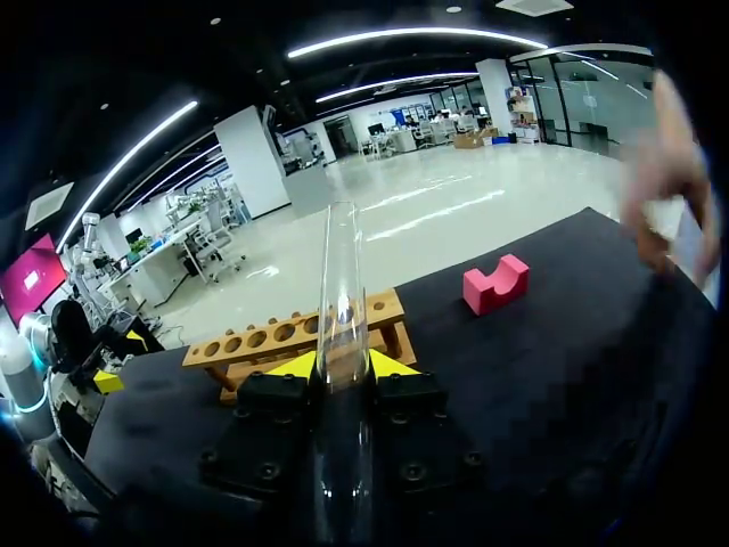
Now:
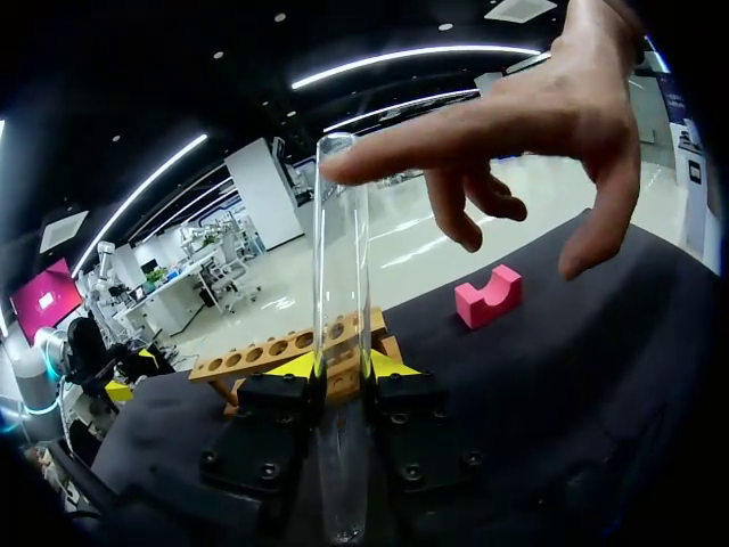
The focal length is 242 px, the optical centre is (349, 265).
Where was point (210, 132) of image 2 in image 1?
[200, 99]
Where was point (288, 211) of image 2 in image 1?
[276, 179]
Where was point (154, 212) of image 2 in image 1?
[140, 180]
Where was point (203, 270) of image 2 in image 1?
[188, 239]
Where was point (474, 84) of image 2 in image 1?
[475, 68]
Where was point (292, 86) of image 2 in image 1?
[287, 55]
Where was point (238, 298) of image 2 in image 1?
[222, 267]
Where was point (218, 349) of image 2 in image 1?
[203, 321]
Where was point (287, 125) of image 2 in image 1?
[280, 94]
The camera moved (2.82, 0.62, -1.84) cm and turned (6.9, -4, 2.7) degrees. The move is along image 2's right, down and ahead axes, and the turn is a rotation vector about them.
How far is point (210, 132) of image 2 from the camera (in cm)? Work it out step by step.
Match in image 1: (200, 99)
Lens distortion: too large to triangulate
Depth ~ 295.1 cm
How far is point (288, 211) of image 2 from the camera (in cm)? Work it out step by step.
Match in image 1: (276, 179)
Lens distortion: small
Corrected for the turn = (276, 179) rotated by (-6.9, 4, -2.7) degrees = (293, 215)
Disparity in x = 293 - 288 = 5 px, too small to triangulate
Depth ~ 480.6 cm
